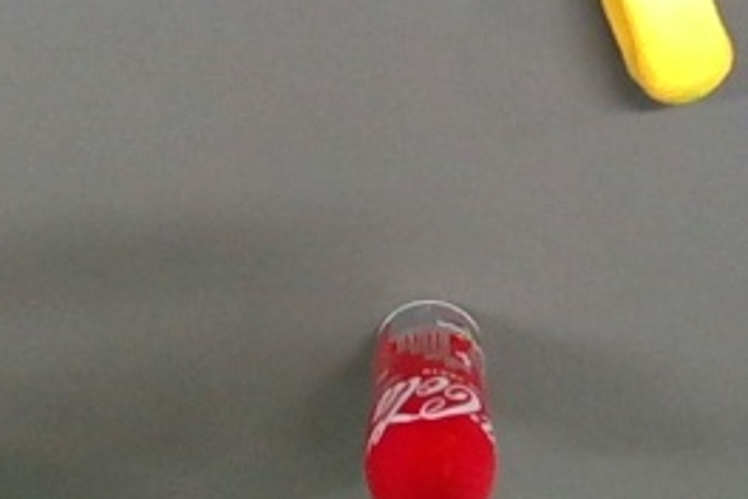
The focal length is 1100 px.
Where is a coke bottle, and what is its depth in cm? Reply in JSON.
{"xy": [432, 449], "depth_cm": 41.4}
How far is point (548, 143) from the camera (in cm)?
50.8
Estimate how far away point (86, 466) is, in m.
0.551
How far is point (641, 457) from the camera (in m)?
0.549
